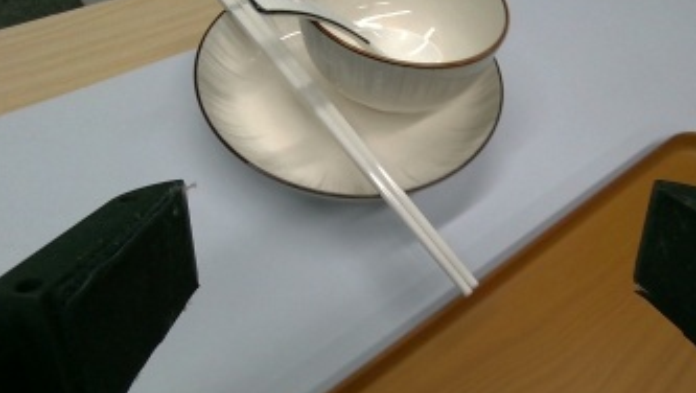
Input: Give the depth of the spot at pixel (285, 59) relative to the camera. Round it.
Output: 0.26 m
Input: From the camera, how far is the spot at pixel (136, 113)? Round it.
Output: 0.28 m
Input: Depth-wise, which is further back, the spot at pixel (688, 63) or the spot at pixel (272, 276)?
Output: the spot at pixel (688, 63)
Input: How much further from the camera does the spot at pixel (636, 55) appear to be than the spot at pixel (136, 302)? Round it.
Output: 0.26 m
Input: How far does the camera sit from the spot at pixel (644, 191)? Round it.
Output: 0.27 m
